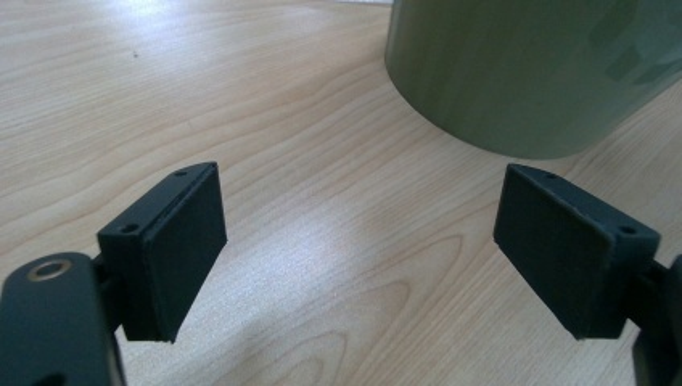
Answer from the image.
What's the camera's distance to the spot at pixel (x=172, y=193), in cm? No need to be exact. Leave out the unit. 8
At what distance from the camera does the spot at pixel (x=665, y=291) appear, in cm? No need to be exact. Leave out the unit. 6
Which is closer to the camera if you compare the spot at pixel (x=335, y=256) and the spot at pixel (x=256, y=111)? spot at pixel (x=335, y=256)
Would you say the spot at pixel (x=182, y=351) lies more than 20 cm from where the camera is? (yes/no) no
The spot at pixel (x=258, y=282) or the spot at pixel (x=71, y=47), which one's closer? spot at pixel (x=258, y=282)
